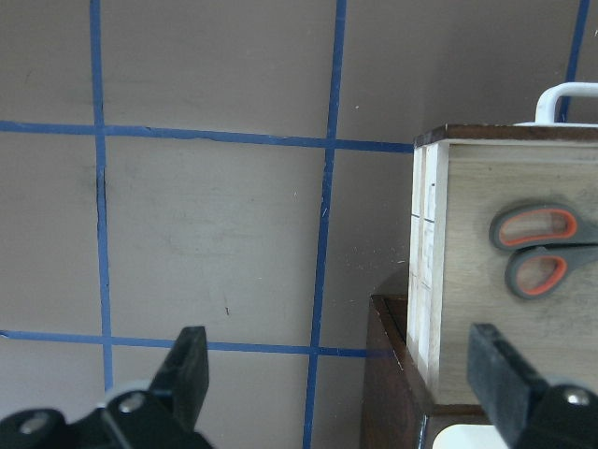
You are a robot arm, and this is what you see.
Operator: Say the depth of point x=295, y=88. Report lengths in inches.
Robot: 17.5 in
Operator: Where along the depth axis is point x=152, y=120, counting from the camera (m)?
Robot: 0.449 m
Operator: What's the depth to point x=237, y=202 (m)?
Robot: 0.468 m
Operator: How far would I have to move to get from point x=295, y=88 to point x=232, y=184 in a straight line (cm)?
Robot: 11.9 cm
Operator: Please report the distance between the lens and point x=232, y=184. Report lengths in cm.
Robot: 46.4 cm
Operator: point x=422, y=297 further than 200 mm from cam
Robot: yes
